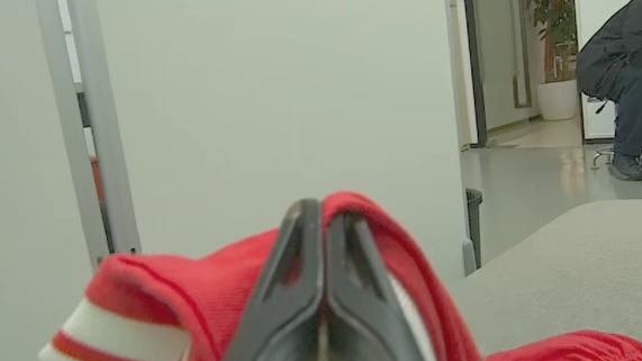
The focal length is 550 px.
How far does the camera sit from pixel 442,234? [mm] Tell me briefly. Pixel 442,234 lies at roughly 1451 millimeters from the camera.
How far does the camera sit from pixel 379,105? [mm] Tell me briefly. Pixel 379,105 lies at roughly 1255 millimeters from the camera.
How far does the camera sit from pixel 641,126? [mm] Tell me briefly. Pixel 641,126 lies at roughly 2873 millimeters from the camera.
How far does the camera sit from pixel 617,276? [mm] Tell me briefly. Pixel 617,276 lies at roughly 794 millimeters from the camera.
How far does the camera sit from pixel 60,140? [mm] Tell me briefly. Pixel 60,140 lies at roughly 752 millimeters from the camera.
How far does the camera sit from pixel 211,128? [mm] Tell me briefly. Pixel 211,128 lies at roughly 931 millimeters from the camera.
